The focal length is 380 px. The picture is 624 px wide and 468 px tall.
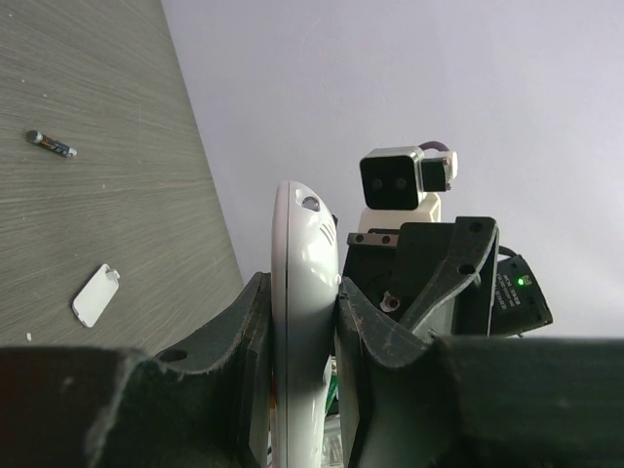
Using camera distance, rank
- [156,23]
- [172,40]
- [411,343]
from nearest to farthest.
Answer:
[411,343] → [156,23] → [172,40]

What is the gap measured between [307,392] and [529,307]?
219 millimetres

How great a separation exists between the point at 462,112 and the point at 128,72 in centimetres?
59.3

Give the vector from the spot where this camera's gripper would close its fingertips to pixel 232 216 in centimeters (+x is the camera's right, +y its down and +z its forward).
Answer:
(-16.2, -5.8, 63.8)

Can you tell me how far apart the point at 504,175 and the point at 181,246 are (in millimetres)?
629

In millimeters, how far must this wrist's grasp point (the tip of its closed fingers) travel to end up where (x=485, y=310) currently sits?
112

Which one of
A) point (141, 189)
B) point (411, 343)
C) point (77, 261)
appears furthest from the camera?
point (141, 189)

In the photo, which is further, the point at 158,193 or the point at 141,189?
the point at 158,193

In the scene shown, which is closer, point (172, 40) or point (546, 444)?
point (546, 444)

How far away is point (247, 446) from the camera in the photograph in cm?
7.8

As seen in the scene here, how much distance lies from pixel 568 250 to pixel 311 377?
0.860 m

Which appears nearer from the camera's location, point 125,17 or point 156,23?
point 125,17

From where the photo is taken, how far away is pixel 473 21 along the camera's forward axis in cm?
72.3

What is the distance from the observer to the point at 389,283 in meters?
0.260

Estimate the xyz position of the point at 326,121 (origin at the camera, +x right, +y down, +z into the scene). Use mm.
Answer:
(26, -227, 757)

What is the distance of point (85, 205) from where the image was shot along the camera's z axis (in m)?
0.341

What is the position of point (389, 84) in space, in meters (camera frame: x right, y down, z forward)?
(0.150, -0.296, 0.744)

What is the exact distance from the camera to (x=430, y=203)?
27.6 cm

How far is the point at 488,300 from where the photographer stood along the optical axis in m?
0.204

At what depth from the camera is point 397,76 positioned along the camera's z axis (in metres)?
0.741

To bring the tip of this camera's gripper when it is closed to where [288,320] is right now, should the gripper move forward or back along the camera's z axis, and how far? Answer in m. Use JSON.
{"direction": "back", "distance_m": 0.048}

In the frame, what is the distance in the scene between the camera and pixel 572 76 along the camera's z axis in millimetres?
732

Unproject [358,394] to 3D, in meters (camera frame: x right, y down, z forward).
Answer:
(0.008, 0.029, 0.071)

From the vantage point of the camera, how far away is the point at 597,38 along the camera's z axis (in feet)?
2.366

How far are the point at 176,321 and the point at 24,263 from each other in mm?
216

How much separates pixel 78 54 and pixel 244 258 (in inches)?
18.99

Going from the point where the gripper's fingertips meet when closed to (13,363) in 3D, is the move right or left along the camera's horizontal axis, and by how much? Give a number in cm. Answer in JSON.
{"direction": "left", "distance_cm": 2.3}
